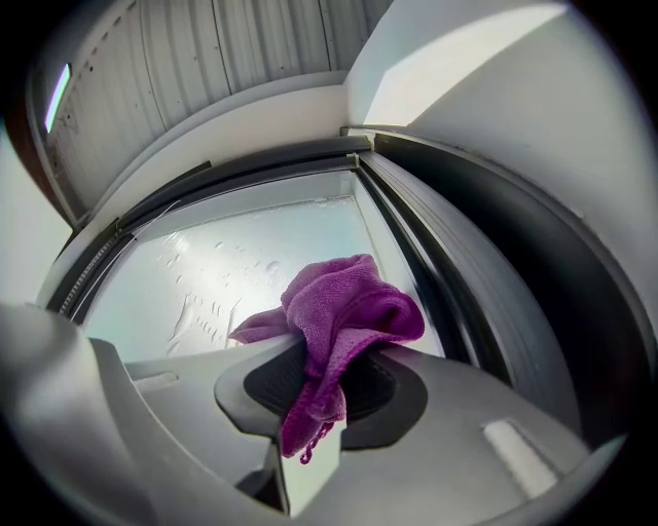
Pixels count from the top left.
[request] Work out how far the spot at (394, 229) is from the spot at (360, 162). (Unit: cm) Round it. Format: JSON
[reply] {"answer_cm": 15}
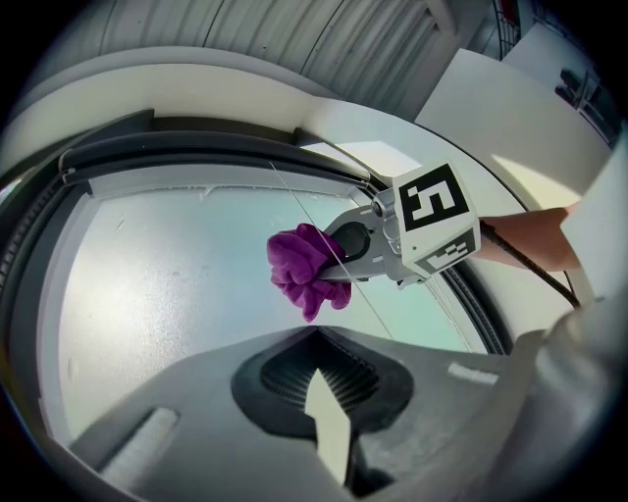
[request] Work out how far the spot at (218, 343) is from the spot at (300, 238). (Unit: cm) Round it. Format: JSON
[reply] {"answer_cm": 15}
